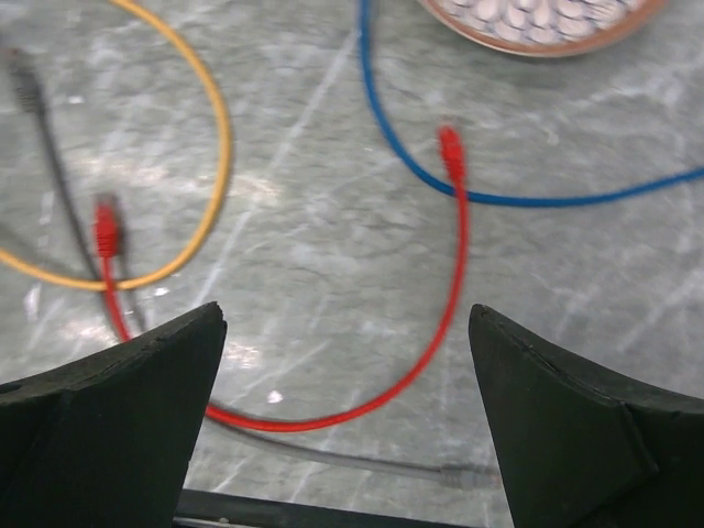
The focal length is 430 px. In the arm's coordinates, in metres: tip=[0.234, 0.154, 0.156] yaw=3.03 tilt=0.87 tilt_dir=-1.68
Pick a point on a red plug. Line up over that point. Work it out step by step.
Red plug: at (106, 226)
Going straight down, the gripper lands at: (356, 287)
Error right in the picture ≈ -0.165 m
Error up in the picture ≈ 0.042 m
Picture right, in the arm's axes = (cos(yaw), sin(yaw)) = (cos(3.03), sin(3.03)) = (-0.994, 0.111)
Picture up, in the arm's axes = (-sin(yaw), cos(yaw)) = (-0.111, -0.994)
Move = error right · picture right + error up · picture up = -0.165 · (-0.994, 0.111) + 0.042 · (-0.111, -0.994) = (0.159, -0.060) m
Goal = tip + move = (0.234, 0.154) + (0.159, -0.060) = (0.393, 0.094) m
Length of the move = √(0.159² + (-0.060)²) = 0.170 m
Lined up before the move (within 0.02 m)? 0.170 ≥ 0.02, so no
